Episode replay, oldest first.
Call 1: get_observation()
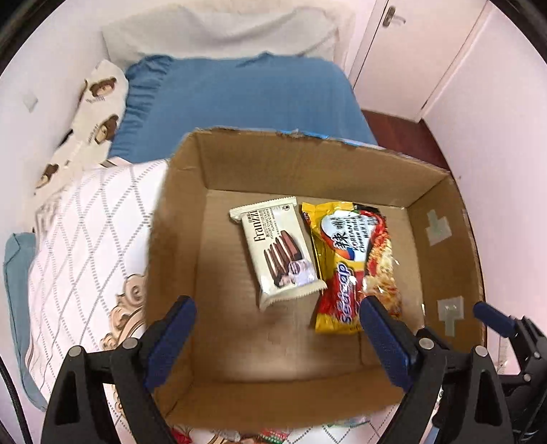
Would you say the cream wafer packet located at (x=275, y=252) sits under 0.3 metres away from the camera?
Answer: yes
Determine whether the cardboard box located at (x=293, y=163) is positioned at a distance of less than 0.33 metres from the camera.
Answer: yes
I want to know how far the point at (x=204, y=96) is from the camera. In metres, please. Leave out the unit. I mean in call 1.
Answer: 0.770
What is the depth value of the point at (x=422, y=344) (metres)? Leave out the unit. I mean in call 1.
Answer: 0.060
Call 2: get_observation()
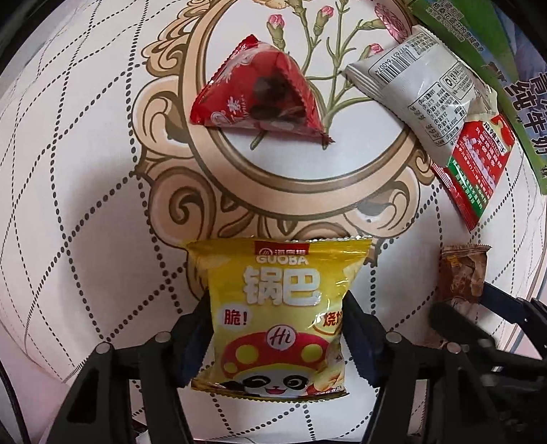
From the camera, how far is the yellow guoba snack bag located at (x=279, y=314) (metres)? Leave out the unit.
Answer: 0.083
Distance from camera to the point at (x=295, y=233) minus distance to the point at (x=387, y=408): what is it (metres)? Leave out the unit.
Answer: 0.092
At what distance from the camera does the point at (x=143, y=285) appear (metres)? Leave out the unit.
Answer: 0.115
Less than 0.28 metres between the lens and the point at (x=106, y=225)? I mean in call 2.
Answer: yes
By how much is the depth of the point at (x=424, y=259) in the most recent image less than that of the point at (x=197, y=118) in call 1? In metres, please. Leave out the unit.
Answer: 0.578
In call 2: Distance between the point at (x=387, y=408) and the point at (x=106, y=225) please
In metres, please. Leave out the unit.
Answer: 0.163
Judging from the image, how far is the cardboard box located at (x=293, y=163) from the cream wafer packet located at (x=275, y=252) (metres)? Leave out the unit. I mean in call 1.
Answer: 0.084
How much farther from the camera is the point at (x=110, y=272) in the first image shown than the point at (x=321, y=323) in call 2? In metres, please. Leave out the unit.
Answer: 0.115
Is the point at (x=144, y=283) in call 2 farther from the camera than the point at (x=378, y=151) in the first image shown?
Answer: no
